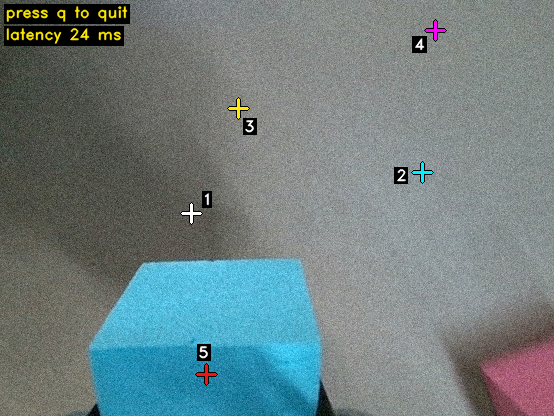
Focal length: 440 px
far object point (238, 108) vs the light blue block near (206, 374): point (238, 108)
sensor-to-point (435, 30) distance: 223mm
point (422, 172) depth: 234mm
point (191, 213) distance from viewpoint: 233mm
